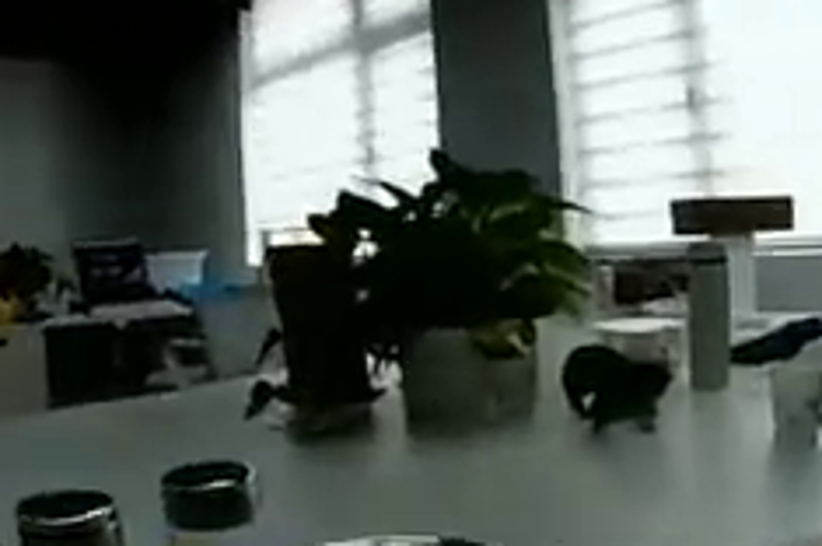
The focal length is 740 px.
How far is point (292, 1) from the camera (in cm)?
401.5
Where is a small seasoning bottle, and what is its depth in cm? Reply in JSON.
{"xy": [208, 491], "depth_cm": 36.4}
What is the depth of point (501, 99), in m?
2.886
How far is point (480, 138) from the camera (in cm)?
297.9
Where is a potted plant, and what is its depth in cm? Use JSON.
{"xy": [463, 260], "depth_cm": 95.6}
